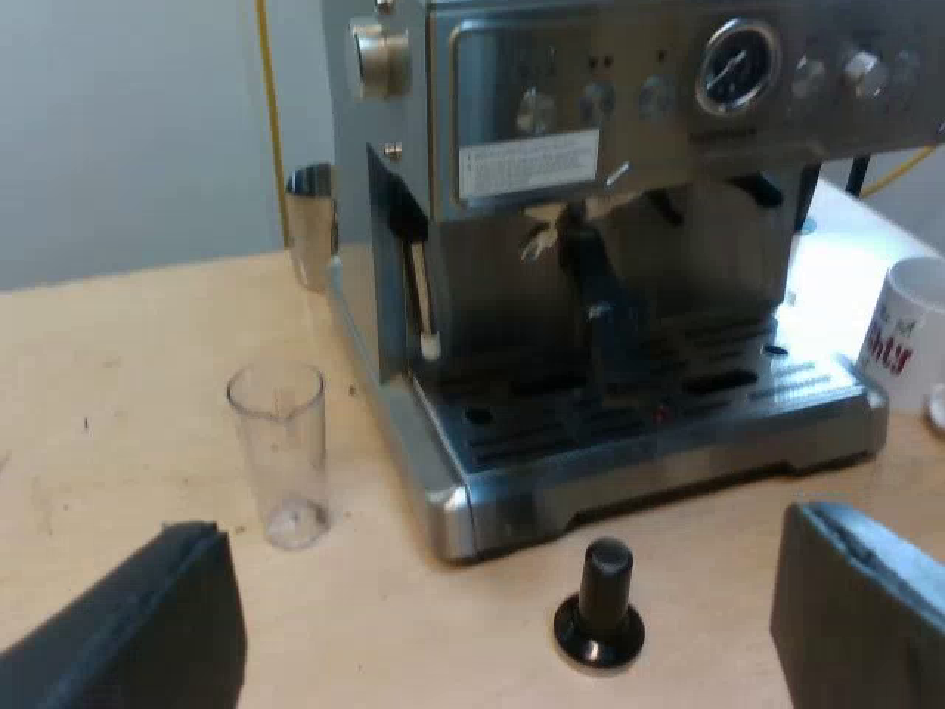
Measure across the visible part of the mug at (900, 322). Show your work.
Actual size ≈ 11.0 cm
Edges: (900, 260), (900, 411)
Size in the image = 411 - 260 = 151 px
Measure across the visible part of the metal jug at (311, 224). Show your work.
Actual size ≈ 10.5 cm
Edges: (306, 166), (318, 291)
Size in the image = √((318 - 306)² + (291 - 166)²) = 126 px
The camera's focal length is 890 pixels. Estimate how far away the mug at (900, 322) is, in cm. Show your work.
Distance = focal length · actual size / size in the image = 890 · 11.0 / 151 = 64.8 cm
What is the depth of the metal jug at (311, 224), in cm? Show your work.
Distance = focal length · actual size / size in the image = 890 · 10.5 / 126 = 74.2 cm
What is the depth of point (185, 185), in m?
1.120
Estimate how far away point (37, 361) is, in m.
0.688
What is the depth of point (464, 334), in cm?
58.6
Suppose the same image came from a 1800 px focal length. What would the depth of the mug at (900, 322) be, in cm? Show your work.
Distance = focal length · actual size / size in the image = 1800 · 11.0 / 151 = 131.1 cm
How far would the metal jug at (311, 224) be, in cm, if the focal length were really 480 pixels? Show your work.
Distance = focal length · actual size / size in the image = 480 · 10.5 / 126 = 40.0 cm
